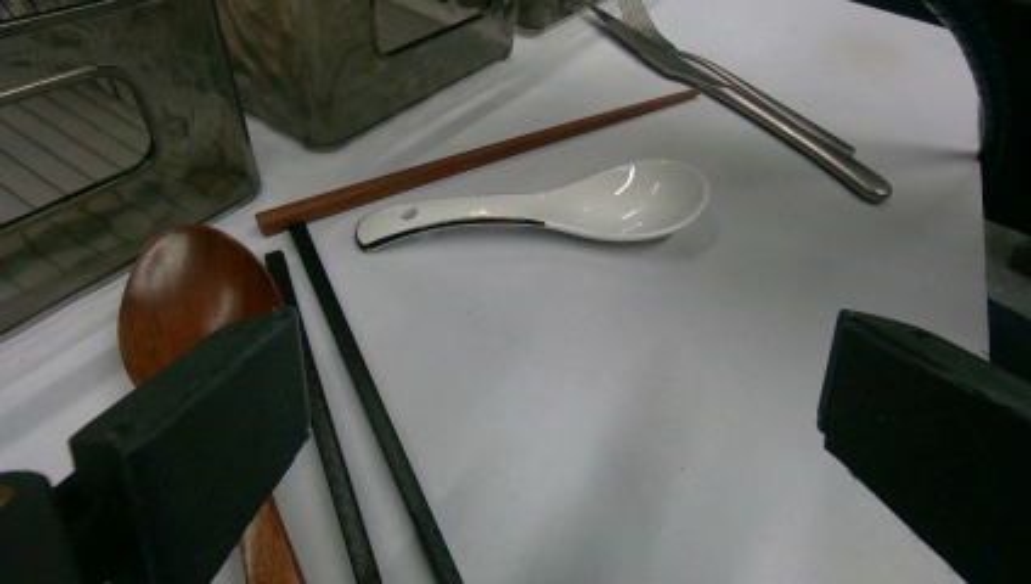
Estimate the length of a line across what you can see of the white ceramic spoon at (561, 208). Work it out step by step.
Real size ≈ 13.2 cm
Edge pixels: (359, 228), (705, 194)
Apparent size = √((705 - 359)² + (228 - 194)²) = 348 px
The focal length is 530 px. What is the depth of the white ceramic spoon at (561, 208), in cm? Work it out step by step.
Depth = focal length · real size / apparent size = 530 · 13.2 / 348 = 20.1 cm
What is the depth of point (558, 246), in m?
0.21
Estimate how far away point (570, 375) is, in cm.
16.7
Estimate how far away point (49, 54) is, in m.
0.13
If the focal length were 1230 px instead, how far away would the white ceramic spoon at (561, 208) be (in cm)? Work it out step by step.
Depth = focal length · real size / apparent size = 1230 · 13.2 / 348 = 46.7 cm
